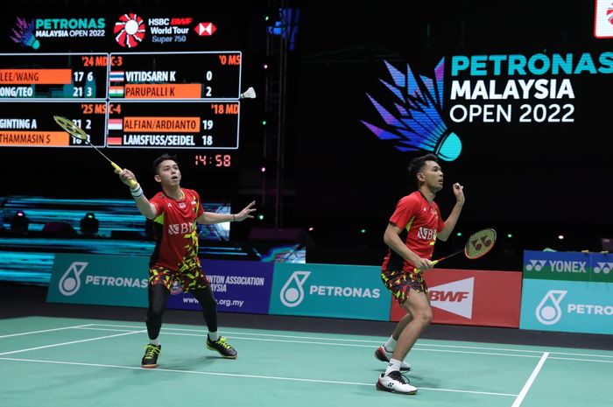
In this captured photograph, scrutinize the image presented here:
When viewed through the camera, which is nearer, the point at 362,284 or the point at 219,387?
the point at 219,387

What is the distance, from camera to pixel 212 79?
536 inches

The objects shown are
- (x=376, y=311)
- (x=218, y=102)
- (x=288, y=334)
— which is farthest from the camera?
(x=218, y=102)

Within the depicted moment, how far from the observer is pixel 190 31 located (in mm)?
13828

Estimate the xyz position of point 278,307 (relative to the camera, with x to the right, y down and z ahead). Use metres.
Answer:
(-0.42, 1.53, 11.82)

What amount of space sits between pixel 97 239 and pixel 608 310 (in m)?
9.11

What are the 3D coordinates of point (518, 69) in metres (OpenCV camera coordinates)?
(3.56, -2.25, 13.51)

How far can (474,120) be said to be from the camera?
13.7 meters

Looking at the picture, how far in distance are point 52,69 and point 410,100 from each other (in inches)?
246

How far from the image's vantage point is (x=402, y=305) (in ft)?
20.2

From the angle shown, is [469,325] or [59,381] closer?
[59,381]

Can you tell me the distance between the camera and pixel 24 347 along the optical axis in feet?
25.3

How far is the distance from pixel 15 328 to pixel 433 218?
5461 mm

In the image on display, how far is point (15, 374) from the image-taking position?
20.3 ft

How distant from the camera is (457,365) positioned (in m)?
7.41

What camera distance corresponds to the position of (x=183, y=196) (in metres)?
7.00

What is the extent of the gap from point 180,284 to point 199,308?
521cm

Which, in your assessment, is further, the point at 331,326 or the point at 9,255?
the point at 9,255

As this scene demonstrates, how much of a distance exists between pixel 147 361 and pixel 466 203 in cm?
816

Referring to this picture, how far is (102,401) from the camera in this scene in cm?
527

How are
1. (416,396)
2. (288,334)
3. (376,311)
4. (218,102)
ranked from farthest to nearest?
(218,102) → (376,311) → (288,334) → (416,396)

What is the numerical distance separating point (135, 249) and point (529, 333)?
744 centimetres

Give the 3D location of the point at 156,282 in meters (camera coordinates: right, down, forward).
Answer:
(-1.26, 0.66, 6.75)
